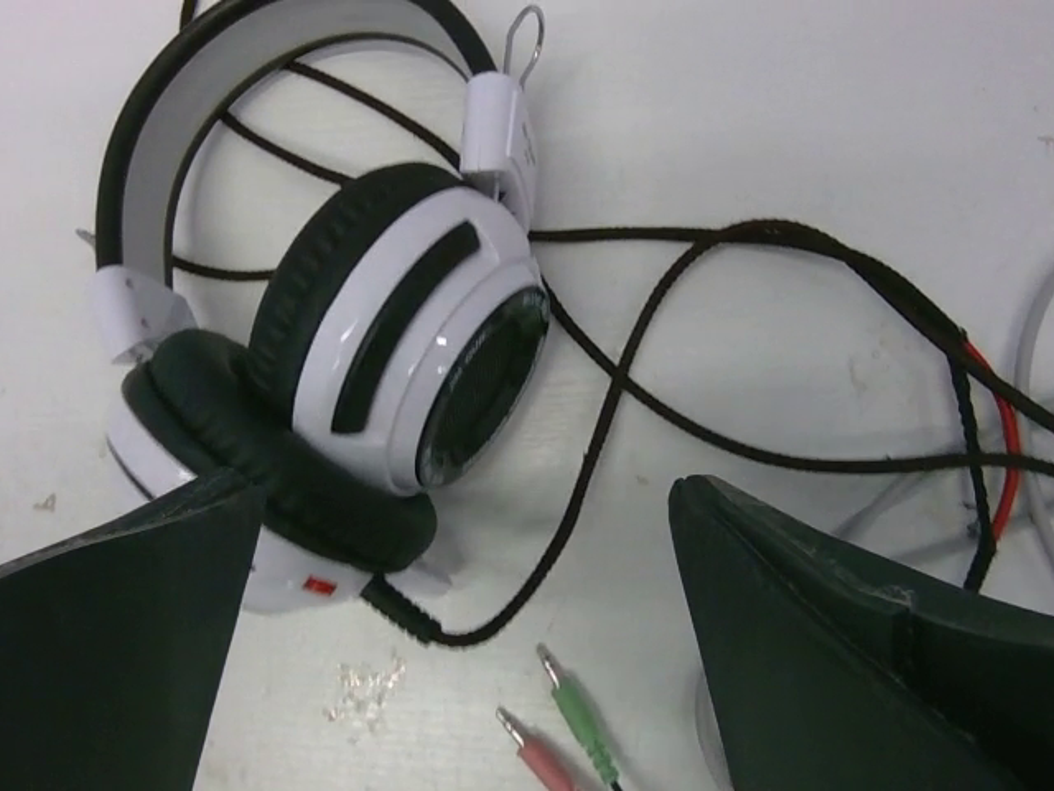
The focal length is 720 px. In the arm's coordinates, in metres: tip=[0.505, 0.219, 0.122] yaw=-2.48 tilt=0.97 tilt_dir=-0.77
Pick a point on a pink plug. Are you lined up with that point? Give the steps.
Pink plug: pixel (536, 757)
Where the gripper would land, going straight down: (526, 469)
Offset right in the picture ≈ 0.004 m
Offset up in the picture ≈ -0.098 m
Picture right, in the arm's axes = (cos(yaw), sin(yaw)) = (cos(-2.48), sin(-2.48)) = (-0.789, -0.614)
Picture up, in the arm's axes = (-sin(yaw), cos(yaw)) = (0.614, -0.789)
Move = offset right · picture right + offset up · picture up = 0.004 · (-0.789, -0.614) + (-0.098) · (0.614, -0.789) = (-0.063, 0.075) m
Goal = tip + move = (0.505, 0.219) + (-0.063, 0.075) = (0.442, 0.294) m
Distance to move = √((-0.063)² + 0.075²) = 0.098 m
Lined up (within 0.02 m)? 0.098 ≥ 0.02, so no
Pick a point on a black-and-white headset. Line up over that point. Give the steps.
Black-and-white headset: pixel (351, 411)
Where the gripper would land, going straight down: (526, 469)
Offset right in the picture ≈ -0.032 m
Offset up in the picture ≈ 0.016 m
Picture right, in the arm's axes = (cos(yaw), sin(yaw)) = (cos(-2.48), sin(-2.48)) = (-0.789, -0.614)
Picture up, in the arm's axes = (-sin(yaw), cos(yaw)) = (0.614, -0.789)
Move = offset right · picture right + offset up · picture up = -0.032 · (-0.789, -0.614) + 0.016 · (0.614, -0.789) = (0.035, 0.007) m
Goal = tip + move = (0.505, 0.219) + (0.035, 0.007) = (0.540, 0.226) m
Distance to move = √(0.035² + 0.007²) = 0.036 m
Lined up already (within 0.02 m)? 0.036 ≥ 0.02, so no
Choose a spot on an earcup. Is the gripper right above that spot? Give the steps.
Earcup: pixel (196, 404)
Where the gripper would land, going straight down: (526, 469)
Offset right in the picture ≈ -0.070 m
Offset up in the picture ≈ 0.018 m
Picture right, in the arm's axes = (cos(yaw), sin(yaw)) = (cos(-2.48), sin(-2.48)) = (-0.789, -0.614)
Picture up, in the arm's axes = (-sin(yaw), cos(yaw)) = (0.614, -0.789)
Move = offset right · picture right + offset up · picture up = -0.070 · (-0.789, -0.614) + 0.018 · (0.614, -0.789) = (0.066, 0.029) m
Goal = tip + move = (0.505, 0.219) + (0.066, 0.029) = (0.571, 0.248) m
Distance to move = √(0.066² + 0.029²) = 0.072 m
Lined up (within 0.02 m)? 0.072 ≥ 0.02, so no
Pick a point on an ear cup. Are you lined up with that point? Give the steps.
Ear cup: pixel (371, 201)
Where the gripper would land, going straight down: (526, 469)
Offset right in the picture ≈ -0.028 m
Offset up in the picture ≈ 0.069 m
Picture right, in the arm's axes = (cos(yaw), sin(yaw)) = (cos(-2.48), sin(-2.48)) = (-0.789, -0.614)
Picture up, in the arm's axes = (-sin(yaw), cos(yaw)) = (0.614, -0.789)
Move = offset right · picture right + offset up · picture up = -0.028 · (-0.789, -0.614) + 0.069 · (0.614, -0.789) = (0.064, -0.037) m
Goal = tip + move = (0.505, 0.219) + (0.064, -0.037) = (0.569, 0.182) m
Distance to move = √(0.064² + (-0.037)²) = 0.074 m
Lined up (within 0.02 m)? 0.074 ≥ 0.02, so no
